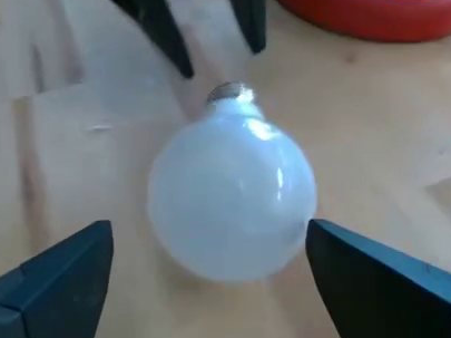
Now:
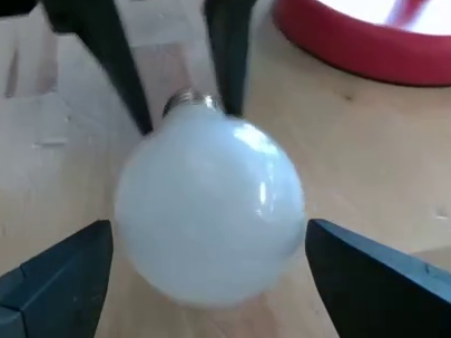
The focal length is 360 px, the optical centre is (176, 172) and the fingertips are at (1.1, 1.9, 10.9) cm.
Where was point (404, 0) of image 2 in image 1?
out of view
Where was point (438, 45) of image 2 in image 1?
[420, 4]
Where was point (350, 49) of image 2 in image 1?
[342, 14]
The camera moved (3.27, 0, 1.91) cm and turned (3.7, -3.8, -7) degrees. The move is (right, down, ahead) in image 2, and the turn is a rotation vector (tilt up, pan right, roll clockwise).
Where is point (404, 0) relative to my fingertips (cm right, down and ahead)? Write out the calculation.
Same point in image 1: out of view, so can't triangulate
Depth: about 21.1 cm
Right of the camera: about 13.6 cm
Down from the camera: about -10.2 cm
Offset = (right, down, depth) - fingertips = (13.6, -10.2, 21.1) - (1.1, 1.9, 10.9) = (12.5, -12.1, 10.2) cm
Between the fingers? no
